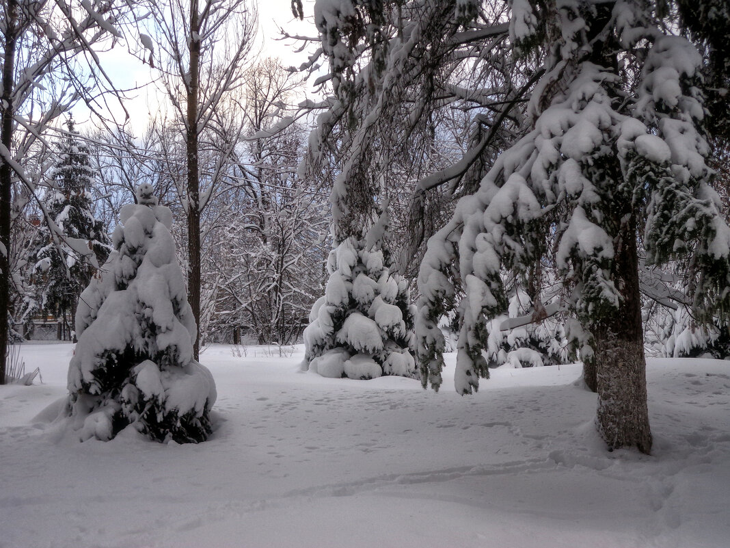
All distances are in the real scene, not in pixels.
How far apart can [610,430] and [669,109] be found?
269 centimetres

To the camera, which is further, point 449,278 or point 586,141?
point 449,278

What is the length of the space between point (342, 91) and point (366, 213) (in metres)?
1.59

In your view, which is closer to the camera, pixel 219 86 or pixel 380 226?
pixel 380 226

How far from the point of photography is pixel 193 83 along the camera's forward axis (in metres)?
8.34

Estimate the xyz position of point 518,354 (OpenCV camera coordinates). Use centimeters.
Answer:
(343, 179, 1139)

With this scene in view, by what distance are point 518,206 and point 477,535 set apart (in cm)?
227

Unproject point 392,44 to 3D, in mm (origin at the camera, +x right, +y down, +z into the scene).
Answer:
(295, -2440, 5426)

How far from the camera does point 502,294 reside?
386 centimetres

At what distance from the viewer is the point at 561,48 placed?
13.1ft

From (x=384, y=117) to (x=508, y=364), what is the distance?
7.97 metres

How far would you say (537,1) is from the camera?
147 inches

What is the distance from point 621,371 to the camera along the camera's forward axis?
14.4 ft

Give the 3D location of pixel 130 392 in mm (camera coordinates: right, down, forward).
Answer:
(-2173, 1098, 4727)

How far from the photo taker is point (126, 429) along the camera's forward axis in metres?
4.70

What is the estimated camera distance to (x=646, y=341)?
48.0 ft

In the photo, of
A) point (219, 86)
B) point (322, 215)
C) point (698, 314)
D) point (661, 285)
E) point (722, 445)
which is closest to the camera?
point (698, 314)

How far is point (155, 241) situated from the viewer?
5.25m

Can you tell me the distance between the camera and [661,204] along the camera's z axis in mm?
3258

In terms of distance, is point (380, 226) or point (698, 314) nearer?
point (698, 314)

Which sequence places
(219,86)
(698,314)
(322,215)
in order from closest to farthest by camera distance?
(698,314), (219,86), (322,215)

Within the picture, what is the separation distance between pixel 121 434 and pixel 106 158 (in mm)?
15156

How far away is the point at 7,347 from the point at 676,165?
856cm
